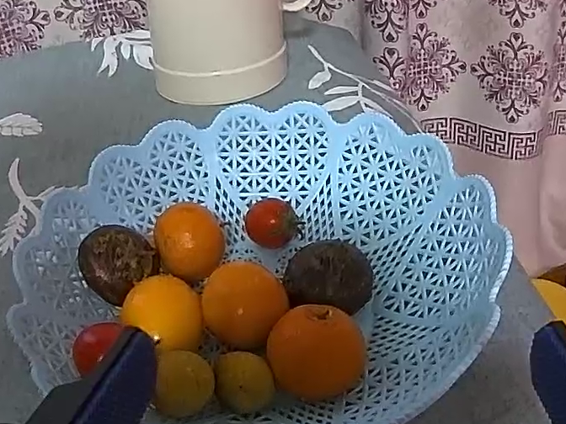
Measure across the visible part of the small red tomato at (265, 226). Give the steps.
Physical span ≈ 2.7 cm
Edge pixels: (249, 236), (293, 210)
Span in pixels = √((293 - 249)² + (236 - 210)²) = 51 px
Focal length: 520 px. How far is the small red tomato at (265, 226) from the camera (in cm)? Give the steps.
Depth = focal length × physical span / span in pixels = 520 × 2.7 / 51 = 27.5 cm
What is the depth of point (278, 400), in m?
0.20
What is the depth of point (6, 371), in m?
0.20
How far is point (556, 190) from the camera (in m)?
0.96
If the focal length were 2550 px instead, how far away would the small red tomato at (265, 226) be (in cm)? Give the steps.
Depth = focal length × physical span / span in pixels = 2550 × 2.7 / 51 = 135.0 cm
